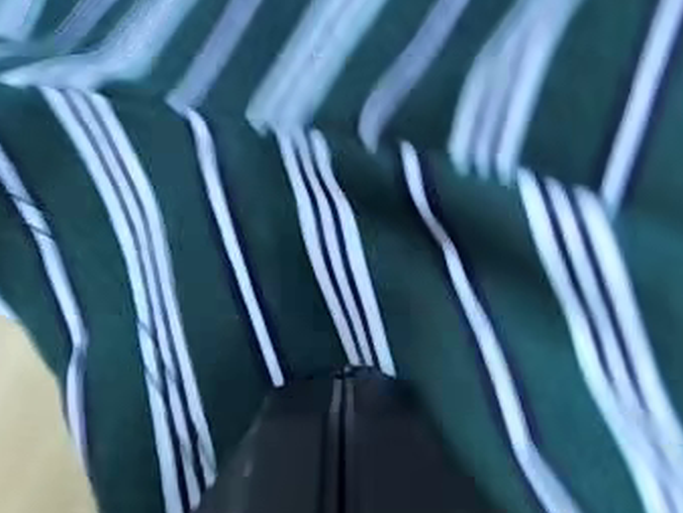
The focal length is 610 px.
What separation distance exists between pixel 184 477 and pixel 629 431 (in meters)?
0.072

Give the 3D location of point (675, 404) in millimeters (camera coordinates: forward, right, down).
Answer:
(96, 53, 24)

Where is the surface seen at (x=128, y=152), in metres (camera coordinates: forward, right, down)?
(0.126, -0.043, -0.021)

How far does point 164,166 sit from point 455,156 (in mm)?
57

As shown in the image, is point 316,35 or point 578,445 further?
point 316,35

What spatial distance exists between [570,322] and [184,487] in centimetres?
7.0

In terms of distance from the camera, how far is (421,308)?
10.4cm

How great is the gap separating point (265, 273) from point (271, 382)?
0.020 m

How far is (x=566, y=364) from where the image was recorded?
9.9 centimetres

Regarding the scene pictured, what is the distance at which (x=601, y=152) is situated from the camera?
11.0 centimetres

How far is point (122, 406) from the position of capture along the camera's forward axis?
105mm

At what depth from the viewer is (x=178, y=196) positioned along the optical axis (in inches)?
4.73

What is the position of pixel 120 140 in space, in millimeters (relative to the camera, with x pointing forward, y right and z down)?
(127, -45, -24)

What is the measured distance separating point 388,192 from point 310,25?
0.043 meters

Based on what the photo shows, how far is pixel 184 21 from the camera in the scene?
0.139 metres

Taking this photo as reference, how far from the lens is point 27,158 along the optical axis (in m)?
0.128

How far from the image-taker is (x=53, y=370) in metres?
0.114

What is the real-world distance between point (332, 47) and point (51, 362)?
0.083 metres

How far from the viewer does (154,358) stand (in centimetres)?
10.8
